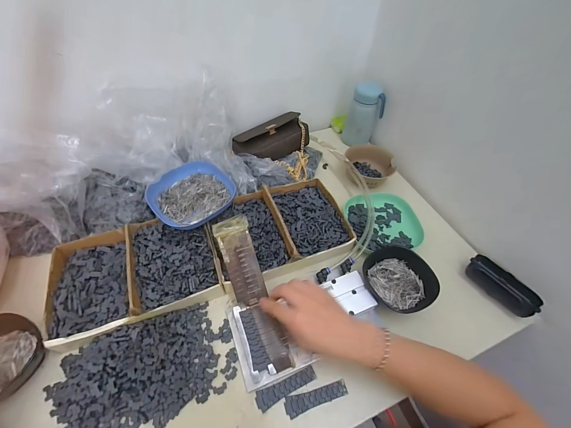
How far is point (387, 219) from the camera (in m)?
0.518
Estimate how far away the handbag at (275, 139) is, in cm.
59.4
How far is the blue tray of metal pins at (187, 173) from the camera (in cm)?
49.3
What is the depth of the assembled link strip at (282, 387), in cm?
36.2
